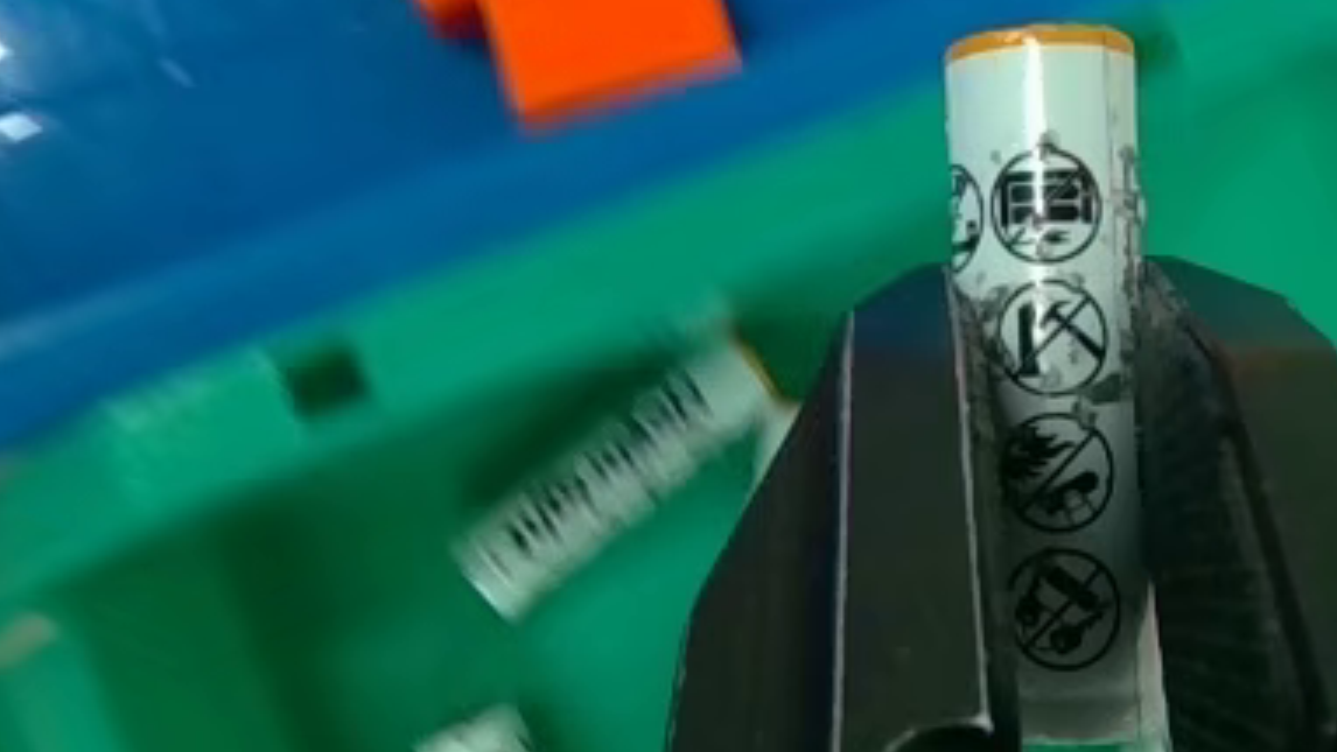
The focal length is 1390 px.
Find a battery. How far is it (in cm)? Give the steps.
Location: (708, 400)
Edges: (474, 586), (759, 360)
Size in pixels = √((759 − 474)² + (586 − 360)²) = 364 px
True size ≈ 4.8 cm
Depth = focal length × true size / size in pixels = 1390 × 4.8 / 364 = 18.3 cm
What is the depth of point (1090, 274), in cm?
9.0
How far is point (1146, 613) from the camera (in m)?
0.088
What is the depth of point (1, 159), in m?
0.184
